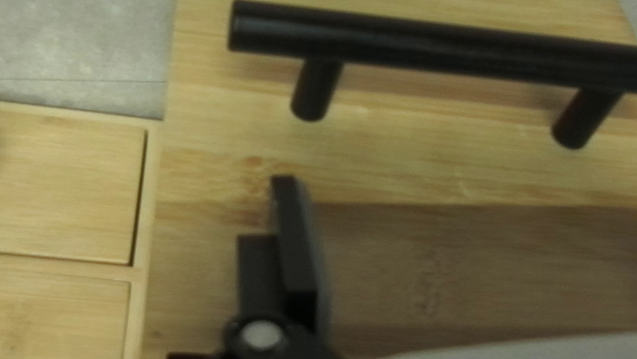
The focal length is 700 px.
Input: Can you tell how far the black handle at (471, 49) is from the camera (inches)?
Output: 7 inches, roughly.
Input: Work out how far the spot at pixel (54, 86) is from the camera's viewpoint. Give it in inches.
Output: 12 inches, roughly.
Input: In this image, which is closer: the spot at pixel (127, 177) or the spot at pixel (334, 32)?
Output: the spot at pixel (334, 32)
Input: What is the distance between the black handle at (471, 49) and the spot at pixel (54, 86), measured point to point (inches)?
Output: 8 inches
